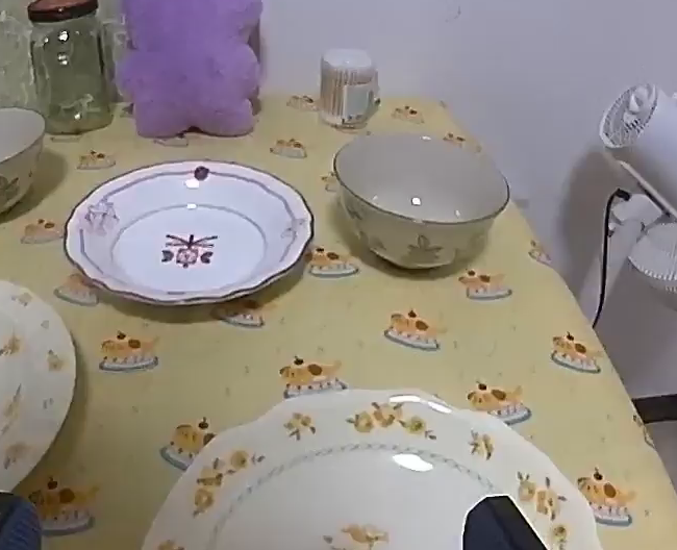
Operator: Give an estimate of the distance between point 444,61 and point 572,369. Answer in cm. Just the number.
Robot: 44.7
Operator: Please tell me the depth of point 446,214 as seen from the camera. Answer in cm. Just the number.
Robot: 48.5
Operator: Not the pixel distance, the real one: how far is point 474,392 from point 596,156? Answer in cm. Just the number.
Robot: 58.3
